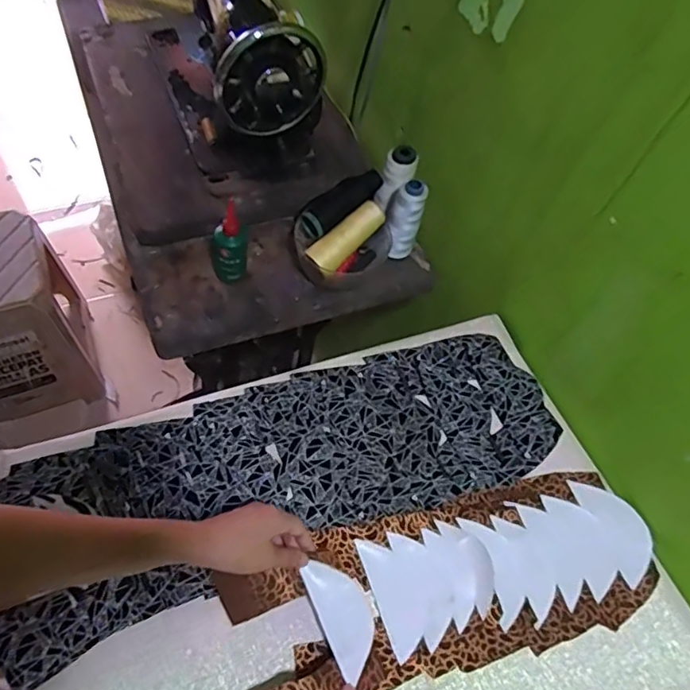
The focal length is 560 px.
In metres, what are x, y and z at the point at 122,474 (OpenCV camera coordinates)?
(-0.229, 0.133, 0.545)

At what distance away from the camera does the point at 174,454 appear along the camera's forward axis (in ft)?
1.87

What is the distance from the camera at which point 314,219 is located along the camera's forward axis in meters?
0.72

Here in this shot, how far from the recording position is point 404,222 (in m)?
0.74

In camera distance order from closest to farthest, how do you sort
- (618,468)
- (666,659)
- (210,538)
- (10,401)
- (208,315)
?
(210,538)
(666,659)
(618,468)
(208,315)
(10,401)

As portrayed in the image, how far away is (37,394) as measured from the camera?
1.28 m

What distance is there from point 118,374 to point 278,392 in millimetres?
1025

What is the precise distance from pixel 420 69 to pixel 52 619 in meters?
0.81

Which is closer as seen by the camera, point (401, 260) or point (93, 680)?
point (93, 680)

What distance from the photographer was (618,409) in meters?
0.62

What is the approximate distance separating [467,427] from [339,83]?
28.09 inches

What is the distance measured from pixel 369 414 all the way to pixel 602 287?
267mm

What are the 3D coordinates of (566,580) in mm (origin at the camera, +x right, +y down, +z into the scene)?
(212, 232, 582)

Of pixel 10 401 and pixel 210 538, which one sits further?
pixel 10 401

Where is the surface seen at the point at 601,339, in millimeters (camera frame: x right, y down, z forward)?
(255, -5, 617)

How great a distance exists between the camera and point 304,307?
0.73m

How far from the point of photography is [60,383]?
1267mm

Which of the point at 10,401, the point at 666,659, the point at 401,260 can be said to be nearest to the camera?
the point at 666,659

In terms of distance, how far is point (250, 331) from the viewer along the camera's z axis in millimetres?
711

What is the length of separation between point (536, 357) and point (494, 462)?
15.0 cm

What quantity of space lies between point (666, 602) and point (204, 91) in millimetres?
906

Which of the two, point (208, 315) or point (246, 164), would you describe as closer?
point (208, 315)

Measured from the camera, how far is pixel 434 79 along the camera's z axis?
800 millimetres
